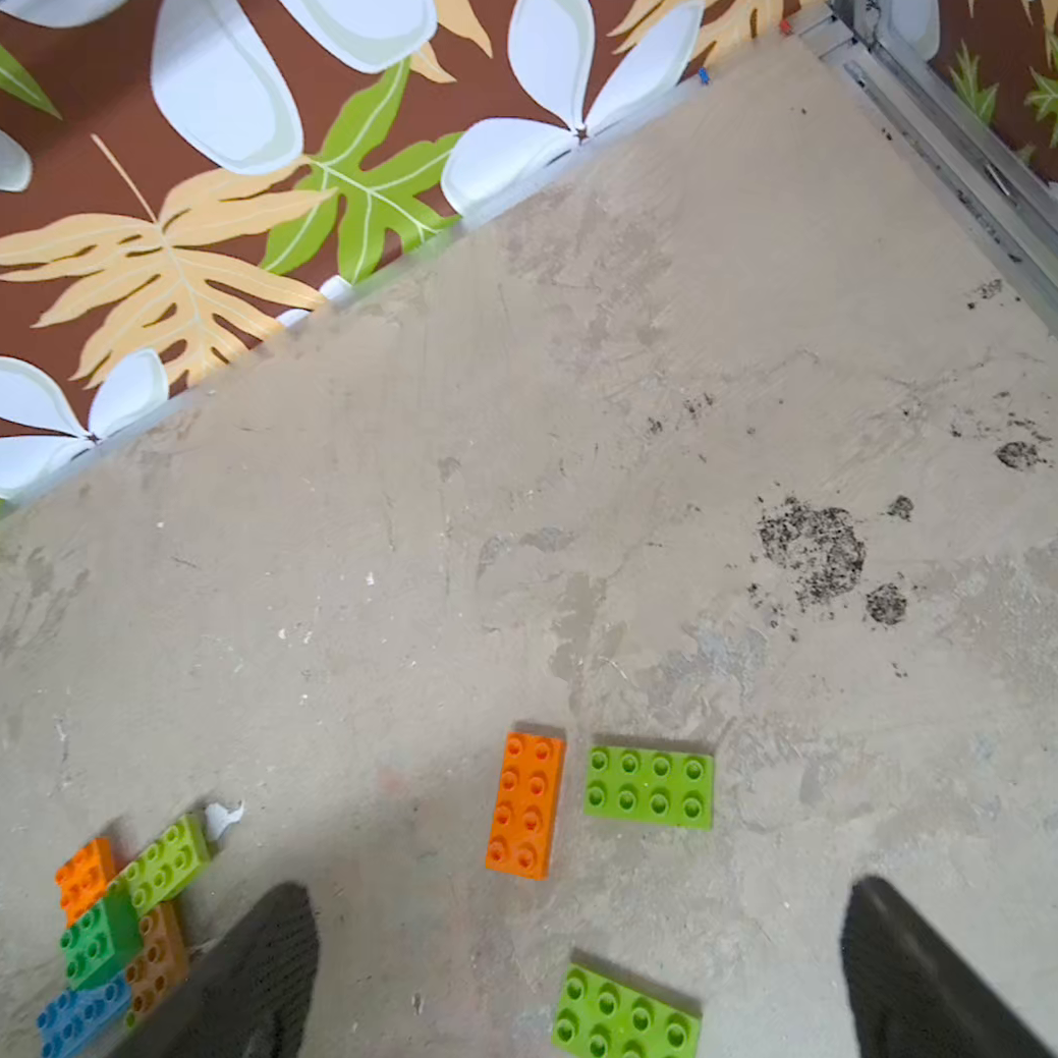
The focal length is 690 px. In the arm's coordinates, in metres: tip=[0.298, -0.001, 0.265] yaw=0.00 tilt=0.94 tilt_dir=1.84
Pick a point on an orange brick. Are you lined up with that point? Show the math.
Orange brick: pixel (526, 808)
Where the gripper would land if lowered vertically: (769, 881)
Error right in the picture ≈ -0.116 m
Error up in the picture ≈ 0.031 m
Picture right, in the arm's axes = (cos(yaw), sin(yaw)) = (cos(0.00), sin(0.00)) = (1.000, 0.000)
Picture up, in the arm's axes = (-sin(yaw), cos(yaw)) = (0.000, 1.000)
Move = error right · picture right + error up · picture up = -0.116 · (1.000, 0.000) + 0.031 · (0.000, 1.000) = (-0.116, 0.031) m
Target = tip + move = (0.298, -0.001) + (-0.116, 0.031) = (0.182, 0.030) m
Distance to move = √((-0.116)² + 0.031²) = 0.120 m
Lined up (within 0.02 m)? 0.120 ≥ 0.02, so no
